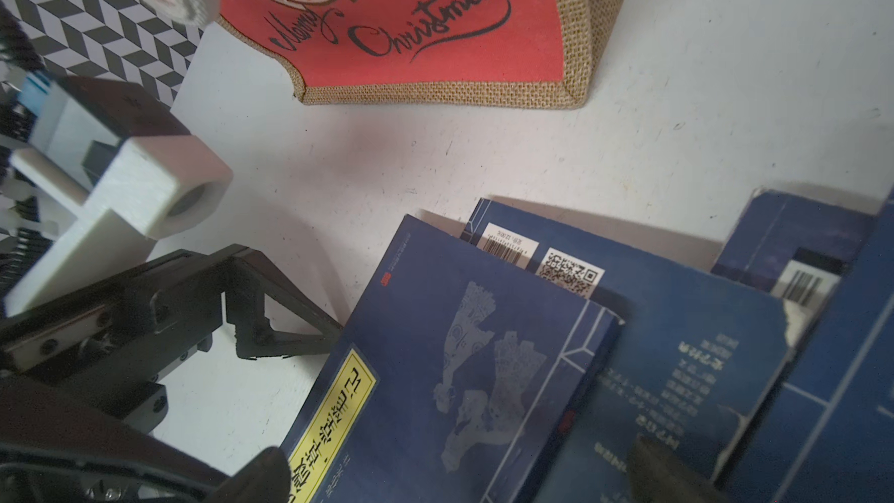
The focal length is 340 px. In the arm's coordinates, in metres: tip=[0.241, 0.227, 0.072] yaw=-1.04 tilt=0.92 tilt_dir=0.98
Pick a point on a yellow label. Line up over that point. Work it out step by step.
Yellow label: pixel (311, 458)
Where the gripper would land: (474, 448)
Error right in the picture ≈ -0.089 m
Error up in the picture ≈ -0.011 m
Picture right, in the arm's axes = (cos(yaw), sin(yaw)) = (cos(-1.04), sin(-1.04)) = (0.506, -0.862)
Picture up, in the arm's axes = (-sin(yaw), cos(yaw)) = (0.862, 0.506)
Move = error right × picture right + error up × picture up = -0.089 × (0.506, -0.862) + (-0.011) × (0.862, 0.506) = (-0.055, 0.071) m
Target = tip + move = (0.241, 0.227) + (-0.055, 0.071) = (0.186, 0.298) m
Length of the move = √((-0.055)² + 0.071²) = 0.090 m
Lined up before moving (within 0.02 m)? 0.090 ≥ 0.02, so no
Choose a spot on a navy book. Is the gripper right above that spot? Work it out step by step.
Navy book: pixel (466, 357)
Where the gripper would land: (474, 448)
Error right in the picture ≈ -0.003 m
Error up in the picture ≈ 0.031 m
Picture right, in the arm's axes = (cos(yaw), sin(yaw)) = (cos(-1.04), sin(-1.04)) = (0.506, -0.862)
Picture up, in the arm's axes = (-sin(yaw), cos(yaw)) = (0.862, 0.506)
Move = error right × picture right + error up × picture up = -0.003 × (0.506, -0.862) + 0.031 × (0.862, 0.506) = (0.025, 0.018) m
Target = tip + move = (0.241, 0.227) + (0.025, 0.018) = (0.266, 0.245) m
Length of the move = √(0.025² + 0.018²) = 0.031 m
Lined up (within 0.02 m)? 0.031 ≥ 0.02, so no
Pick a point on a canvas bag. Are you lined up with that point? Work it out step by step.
Canvas bag: pixel (469, 30)
Where the gripper would land: (474, 448)
Error right in the picture ≈ 0.008 m
Error up in the picture ≈ 0.175 m
Picture right, in the arm's axes = (cos(yaw), sin(yaw)) = (cos(-1.04), sin(-1.04)) = (0.506, -0.862)
Picture up, in the arm's axes = (-sin(yaw), cos(yaw)) = (0.862, 0.506)
Move = error right × picture right + error up × picture up = 0.008 × (0.506, -0.862) + 0.175 × (0.862, 0.506) = (0.155, 0.082) m
Target = tip + move = (0.241, 0.227) + (0.155, 0.082) = (0.396, 0.309) m
Length of the move = √(0.155² + 0.082²) = 0.175 m
Lined up (within 0.02 m)? 0.175 ≥ 0.02, so no
